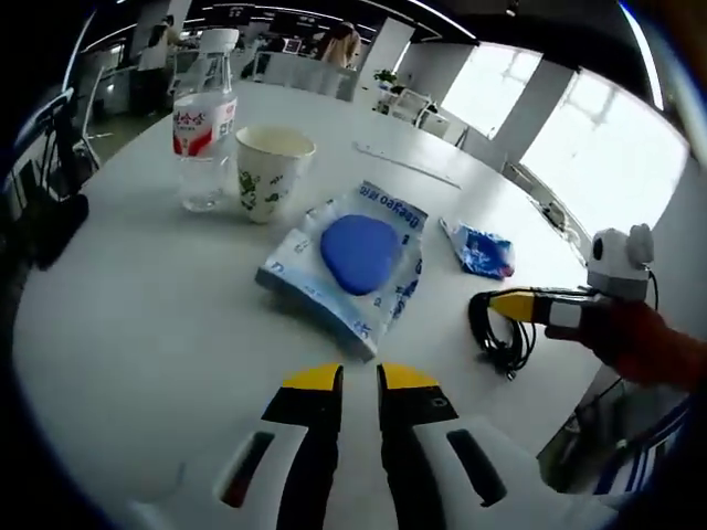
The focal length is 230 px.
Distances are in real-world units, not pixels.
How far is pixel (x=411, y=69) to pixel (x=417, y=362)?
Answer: 580.1 cm.
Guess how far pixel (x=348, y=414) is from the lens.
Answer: 13.2 cm.
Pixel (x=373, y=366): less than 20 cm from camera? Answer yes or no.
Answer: Yes.
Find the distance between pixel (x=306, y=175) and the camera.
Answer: 29.8 cm.
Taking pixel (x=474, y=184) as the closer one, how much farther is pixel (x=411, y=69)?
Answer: 312.9 cm.
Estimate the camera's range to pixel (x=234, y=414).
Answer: 10.4 cm.
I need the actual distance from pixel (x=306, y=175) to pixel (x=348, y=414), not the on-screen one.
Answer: 28.5 cm.
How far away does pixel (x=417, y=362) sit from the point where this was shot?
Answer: 17.7 cm.
